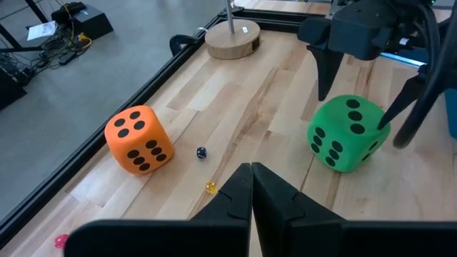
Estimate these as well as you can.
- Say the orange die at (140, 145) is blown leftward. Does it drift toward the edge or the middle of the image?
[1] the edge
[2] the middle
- [1]
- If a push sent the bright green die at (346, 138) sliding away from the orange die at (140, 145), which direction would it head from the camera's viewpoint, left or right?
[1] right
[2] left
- [1]
